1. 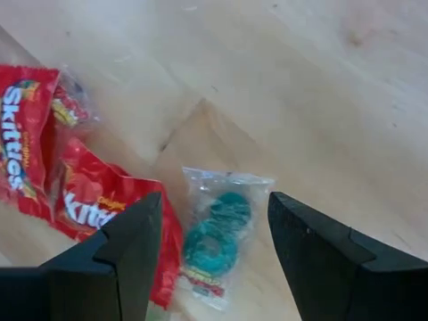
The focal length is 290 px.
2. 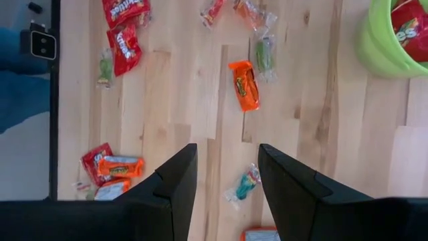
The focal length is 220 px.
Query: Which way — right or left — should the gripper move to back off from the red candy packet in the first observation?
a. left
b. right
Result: b
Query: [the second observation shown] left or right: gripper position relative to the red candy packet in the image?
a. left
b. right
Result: b
